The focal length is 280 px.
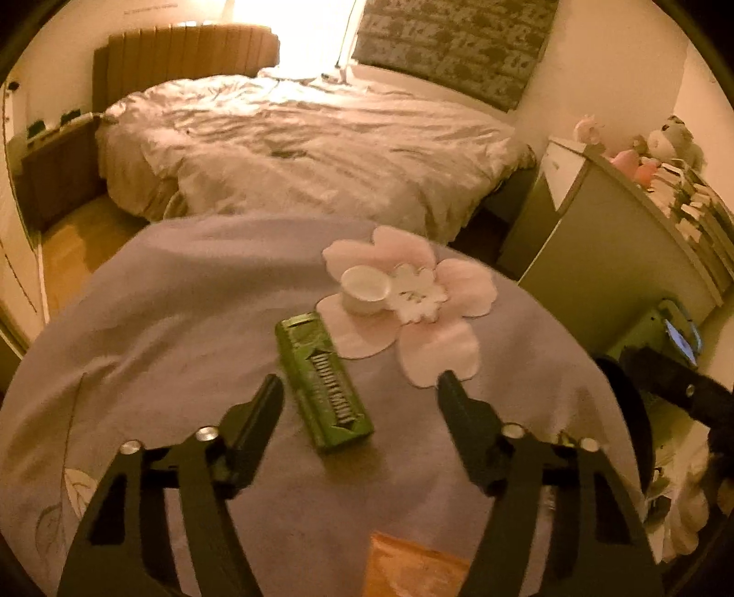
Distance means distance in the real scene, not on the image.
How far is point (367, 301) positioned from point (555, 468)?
0.518 feet

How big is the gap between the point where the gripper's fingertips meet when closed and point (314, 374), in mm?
30

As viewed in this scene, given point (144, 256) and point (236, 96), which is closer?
point (144, 256)

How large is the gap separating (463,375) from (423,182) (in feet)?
1.717

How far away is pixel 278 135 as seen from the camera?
27.23 inches

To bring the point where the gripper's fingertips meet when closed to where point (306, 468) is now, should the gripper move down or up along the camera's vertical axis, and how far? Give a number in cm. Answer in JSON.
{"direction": "down", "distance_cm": 4.9}

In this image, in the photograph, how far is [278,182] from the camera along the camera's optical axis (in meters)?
0.430

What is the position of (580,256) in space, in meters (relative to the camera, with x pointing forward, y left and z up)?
(0.512, -0.516, 0.118)

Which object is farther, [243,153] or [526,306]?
[243,153]

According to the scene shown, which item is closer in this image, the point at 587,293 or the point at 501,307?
the point at 501,307

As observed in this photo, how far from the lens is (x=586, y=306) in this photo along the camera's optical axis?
1.819ft

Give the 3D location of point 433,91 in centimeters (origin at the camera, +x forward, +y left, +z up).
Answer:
(135.1, -45.5, 135.2)

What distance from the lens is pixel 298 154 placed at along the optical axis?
0.564 metres

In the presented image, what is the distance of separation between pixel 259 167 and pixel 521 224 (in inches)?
48.05

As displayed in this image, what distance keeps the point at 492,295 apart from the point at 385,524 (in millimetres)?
211

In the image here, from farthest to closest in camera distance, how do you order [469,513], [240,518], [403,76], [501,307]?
1. [403,76]
2. [501,307]
3. [469,513]
4. [240,518]

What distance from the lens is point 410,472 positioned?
0.137 m

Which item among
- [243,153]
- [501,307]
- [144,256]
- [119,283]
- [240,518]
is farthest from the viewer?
[243,153]

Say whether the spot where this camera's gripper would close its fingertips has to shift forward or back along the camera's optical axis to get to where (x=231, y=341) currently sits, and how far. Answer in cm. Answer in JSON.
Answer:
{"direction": "forward", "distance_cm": 3.5}

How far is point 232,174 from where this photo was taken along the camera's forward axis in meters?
0.430

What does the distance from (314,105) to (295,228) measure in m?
1.406

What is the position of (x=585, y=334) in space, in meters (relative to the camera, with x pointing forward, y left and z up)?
(0.587, -0.607, -0.074)

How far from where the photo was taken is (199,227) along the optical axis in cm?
21.8

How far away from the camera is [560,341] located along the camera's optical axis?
228mm

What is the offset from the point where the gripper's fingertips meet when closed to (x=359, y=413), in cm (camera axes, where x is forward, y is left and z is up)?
(0.7, 0.1, -2.0)

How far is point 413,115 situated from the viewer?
1.238 m

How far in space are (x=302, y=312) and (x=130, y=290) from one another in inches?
5.34
